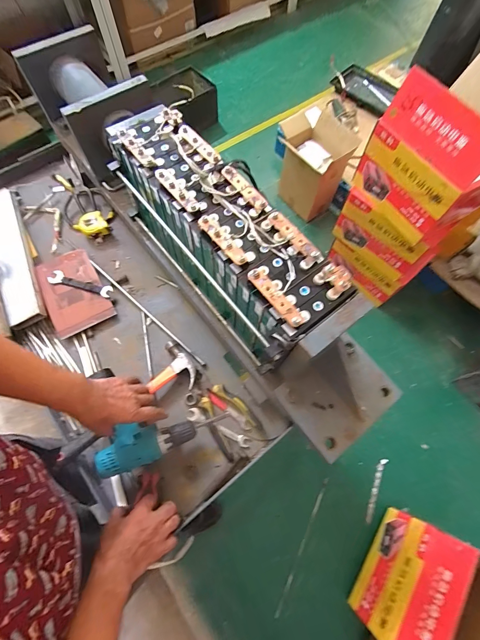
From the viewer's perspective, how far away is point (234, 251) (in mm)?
455

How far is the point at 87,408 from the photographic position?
46.0cm

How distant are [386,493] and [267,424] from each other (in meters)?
0.893

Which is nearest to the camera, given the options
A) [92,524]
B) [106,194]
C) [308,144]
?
[92,524]

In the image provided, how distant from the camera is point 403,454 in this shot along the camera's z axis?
125.8 centimetres

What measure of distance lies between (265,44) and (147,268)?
2333 mm

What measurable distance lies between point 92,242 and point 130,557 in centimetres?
70.6

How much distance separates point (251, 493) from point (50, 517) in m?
1.049

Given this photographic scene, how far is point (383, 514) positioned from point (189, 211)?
4.315 feet

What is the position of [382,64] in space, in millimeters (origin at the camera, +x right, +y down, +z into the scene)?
(947, -1701, 2022)

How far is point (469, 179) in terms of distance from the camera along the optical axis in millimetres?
826

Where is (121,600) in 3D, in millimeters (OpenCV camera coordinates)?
(-163, 385, 417)

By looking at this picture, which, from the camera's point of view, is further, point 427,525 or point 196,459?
point 427,525

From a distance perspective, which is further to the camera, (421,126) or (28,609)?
(421,126)

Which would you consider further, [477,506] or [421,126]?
[477,506]

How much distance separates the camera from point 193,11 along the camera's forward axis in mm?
2043

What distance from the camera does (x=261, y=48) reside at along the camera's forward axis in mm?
2175

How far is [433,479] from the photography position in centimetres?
121.9

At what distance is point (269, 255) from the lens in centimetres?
47.5

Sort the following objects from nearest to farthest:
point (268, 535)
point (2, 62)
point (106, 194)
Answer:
point (106, 194) → point (268, 535) → point (2, 62)

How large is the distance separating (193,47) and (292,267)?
8.470 feet

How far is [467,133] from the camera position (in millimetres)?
788

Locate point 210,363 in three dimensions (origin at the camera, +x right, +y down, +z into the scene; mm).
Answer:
(-68, 101, 705)
